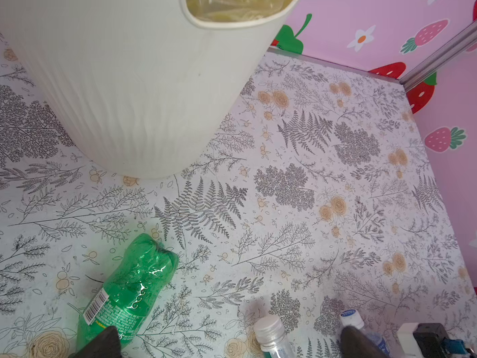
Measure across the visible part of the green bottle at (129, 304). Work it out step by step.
Actual span ≈ 5.6 cm
Opposite edges: (102, 286), (146, 316)
Span in pixels = √((146 − 102)² + (316 − 286)²) = 53 px
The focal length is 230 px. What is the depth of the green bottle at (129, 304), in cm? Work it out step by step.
Distance = focal length × actual span / span in pixels = 230 × 5.6 / 53 = 24.3 cm
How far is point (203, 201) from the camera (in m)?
0.361
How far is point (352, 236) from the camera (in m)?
0.457
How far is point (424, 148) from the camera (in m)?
0.640
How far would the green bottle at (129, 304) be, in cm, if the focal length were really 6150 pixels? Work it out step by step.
Distance = focal length × actual span / span in pixels = 6150 × 5.6 / 53 = 649.8 cm
